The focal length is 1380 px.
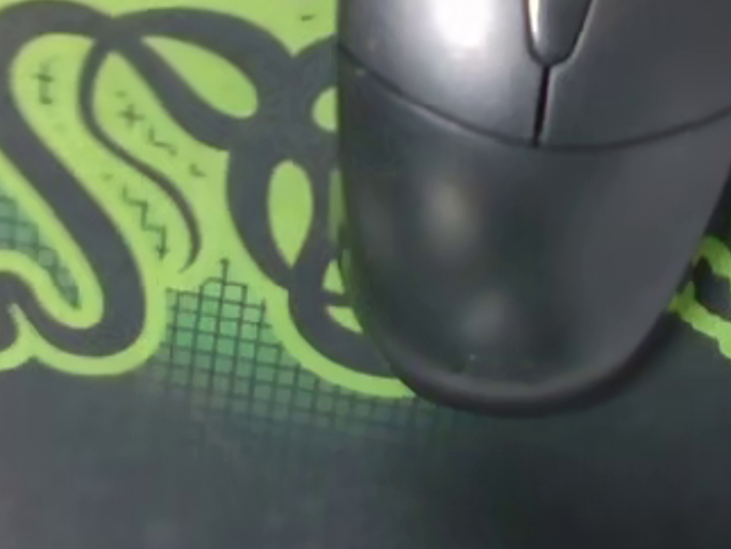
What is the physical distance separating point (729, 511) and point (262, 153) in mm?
105

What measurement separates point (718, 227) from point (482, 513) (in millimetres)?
68

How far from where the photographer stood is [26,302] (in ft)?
0.791

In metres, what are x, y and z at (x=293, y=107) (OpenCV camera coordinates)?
(-0.011, -0.027, 0.222)

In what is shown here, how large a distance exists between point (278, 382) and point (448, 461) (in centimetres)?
3.4

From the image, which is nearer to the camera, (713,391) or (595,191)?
(595,191)

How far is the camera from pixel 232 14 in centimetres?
21.7

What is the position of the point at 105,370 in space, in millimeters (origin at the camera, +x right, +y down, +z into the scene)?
(-46, 17, 245)

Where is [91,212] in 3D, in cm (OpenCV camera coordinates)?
(-4.6, -1.0, 23.3)

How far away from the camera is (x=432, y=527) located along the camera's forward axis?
9.92 inches

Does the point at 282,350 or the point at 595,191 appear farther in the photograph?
the point at 282,350

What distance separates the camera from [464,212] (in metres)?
0.190

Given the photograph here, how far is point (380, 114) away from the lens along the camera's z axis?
188mm

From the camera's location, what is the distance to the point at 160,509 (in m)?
0.256

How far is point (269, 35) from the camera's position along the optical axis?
0.713 feet

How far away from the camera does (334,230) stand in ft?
0.754

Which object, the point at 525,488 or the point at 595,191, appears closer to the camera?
the point at 595,191

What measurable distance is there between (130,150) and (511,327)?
0.071 m

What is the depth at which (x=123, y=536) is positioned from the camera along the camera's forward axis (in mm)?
259

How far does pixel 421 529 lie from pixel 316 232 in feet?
0.200
